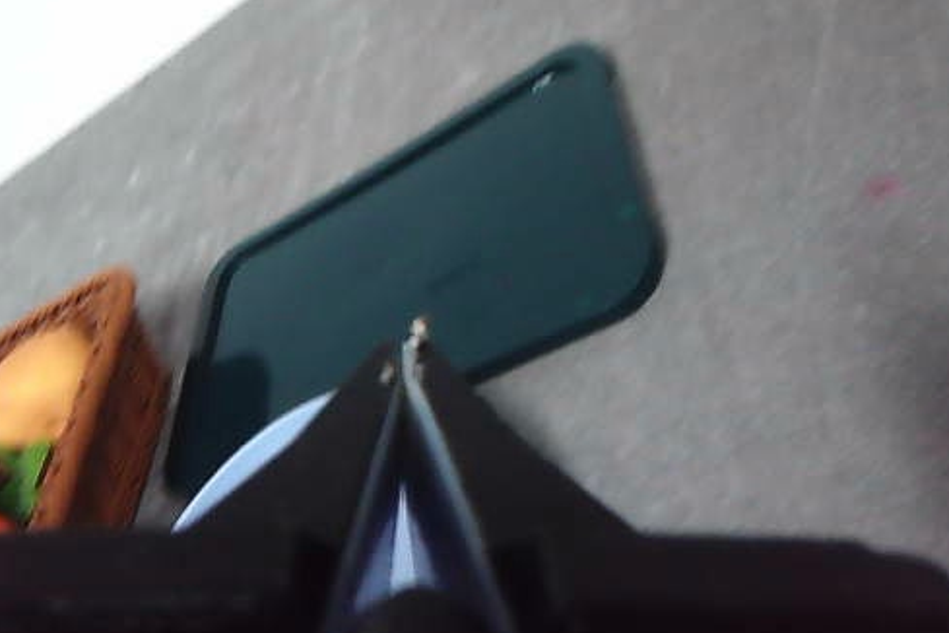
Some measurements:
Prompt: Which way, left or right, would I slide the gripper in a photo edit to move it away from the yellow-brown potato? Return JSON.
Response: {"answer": "right"}

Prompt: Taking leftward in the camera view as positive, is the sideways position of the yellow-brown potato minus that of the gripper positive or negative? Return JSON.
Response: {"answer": "positive"}

